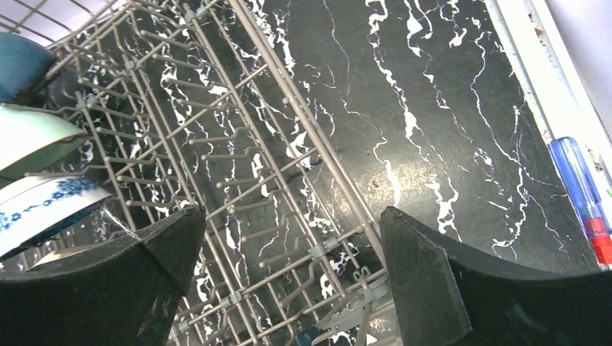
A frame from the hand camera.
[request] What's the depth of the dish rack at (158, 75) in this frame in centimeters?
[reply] 42.3cm.
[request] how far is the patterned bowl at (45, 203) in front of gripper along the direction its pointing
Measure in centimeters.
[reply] 8.7cm.
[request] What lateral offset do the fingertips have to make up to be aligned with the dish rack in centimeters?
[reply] 19.0cm to the left.
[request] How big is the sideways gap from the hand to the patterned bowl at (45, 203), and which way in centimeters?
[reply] 23.5cm to the left.
